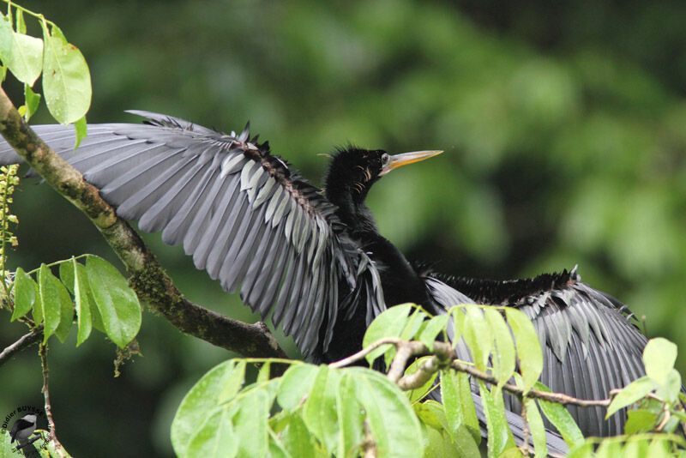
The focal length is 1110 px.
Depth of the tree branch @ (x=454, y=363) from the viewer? about 128 cm
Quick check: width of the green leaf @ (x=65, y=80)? about 6 cm
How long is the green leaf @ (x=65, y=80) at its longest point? about 11 cm
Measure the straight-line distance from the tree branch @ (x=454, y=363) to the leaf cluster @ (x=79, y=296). about 51 cm
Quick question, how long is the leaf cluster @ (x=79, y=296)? about 18 cm
